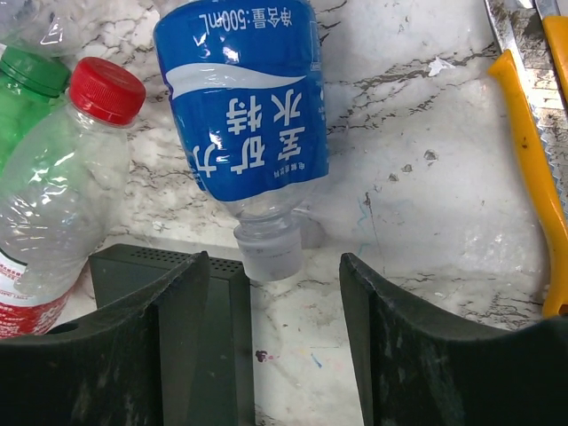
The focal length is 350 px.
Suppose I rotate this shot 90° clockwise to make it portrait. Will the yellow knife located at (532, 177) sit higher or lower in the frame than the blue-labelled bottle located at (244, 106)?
lower
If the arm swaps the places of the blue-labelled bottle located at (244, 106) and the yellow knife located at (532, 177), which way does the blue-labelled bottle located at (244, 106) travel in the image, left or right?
right
